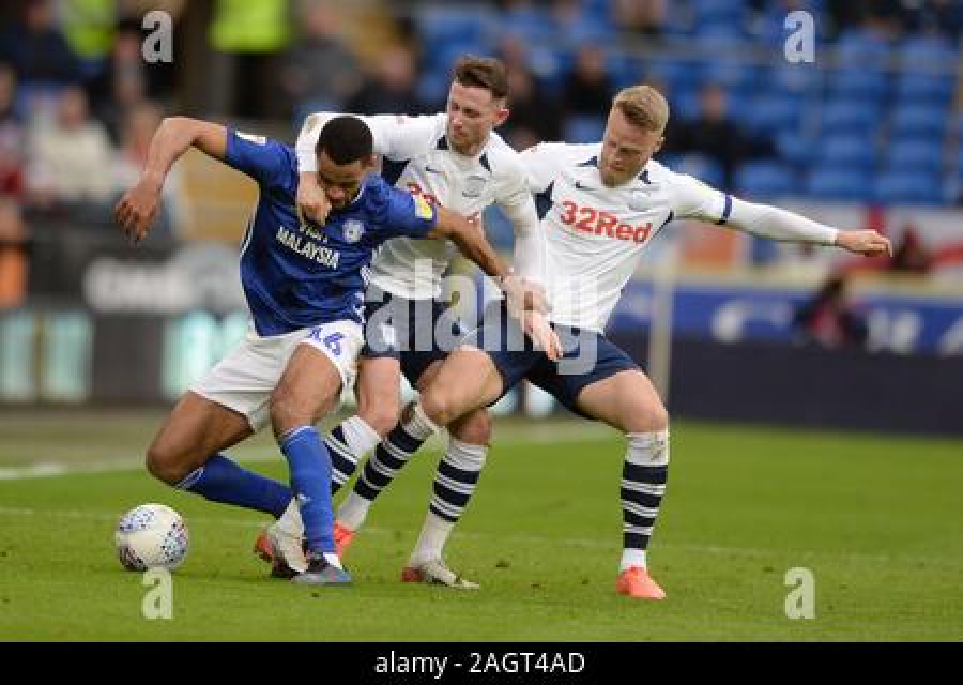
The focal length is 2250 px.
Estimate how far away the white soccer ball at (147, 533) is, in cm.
973.4
